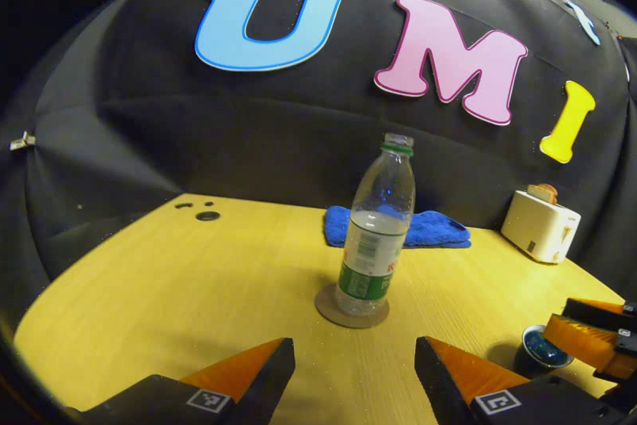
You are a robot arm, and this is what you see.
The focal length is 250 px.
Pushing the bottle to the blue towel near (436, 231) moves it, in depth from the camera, farther
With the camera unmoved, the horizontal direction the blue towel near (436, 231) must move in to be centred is left.
